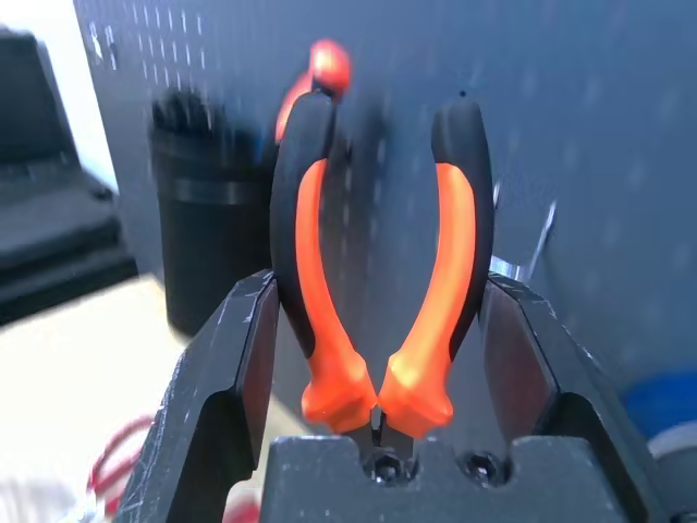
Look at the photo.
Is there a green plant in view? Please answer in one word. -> No
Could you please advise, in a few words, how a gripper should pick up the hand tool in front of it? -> Gently squeeze both handles together
Give the depth of the point at x=440, y=294 relative to the camera. Use a full sentence. -> The range from the camera to the point at x=440, y=294 is 12.3 cm.
I'm wondering how far the point at x=400, y=303 is from the point at x=440, y=294. Use a full sentence. -> The point at x=400, y=303 lies at a distance from the point at x=440, y=294 of about 15.3 cm.
Between the point at x=364, y=254 and the point at x=504, y=417, which is further from where the shot was taken? Use a full sentence. -> Looking at the point at x=504, y=417 and the point at x=364, y=254, the one further back is the point at x=364, y=254.
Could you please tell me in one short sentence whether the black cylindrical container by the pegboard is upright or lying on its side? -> The black container is standing upright.
Hey, which is nearer the camera, the point at x=313, y=313 or the point at x=342, y=44? Use a full sentence. -> Of the point at x=313, y=313 and the point at x=342, y=44, the one in front from the camera's view is the point at x=313, y=313.
